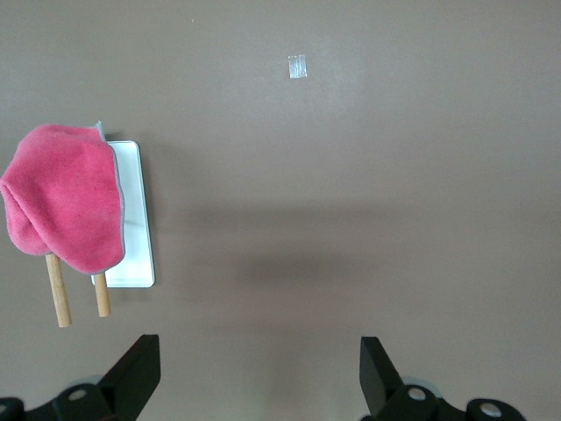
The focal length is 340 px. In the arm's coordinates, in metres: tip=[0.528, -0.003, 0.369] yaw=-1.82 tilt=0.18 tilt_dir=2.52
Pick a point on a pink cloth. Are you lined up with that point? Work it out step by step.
Pink cloth: pixel (59, 183)
Going straight down, the gripper lands at: (292, 193)
Offset right in the picture ≈ -0.268 m
Offset up in the picture ≈ 0.041 m
Picture right, in the arm's axes = (cos(yaw), sin(yaw)) = (cos(-1.82), sin(-1.82)) = (-0.247, -0.969)
Picture up, in the arm's axes = (-sin(yaw), cos(yaw)) = (0.969, -0.247)
Move = offset right × picture right + offset up × picture up = -0.268 × (-0.247, -0.969) + 0.041 × (0.969, -0.247) = (0.106, 0.250) m
New position = tip + move = (0.528, -0.003) + (0.106, 0.250) = (0.634, 0.247) m
Length of the move = √(0.106² + 0.250²) = 0.272 m
Lined up (within 0.02 m)? 0.272 ≥ 0.02, so no
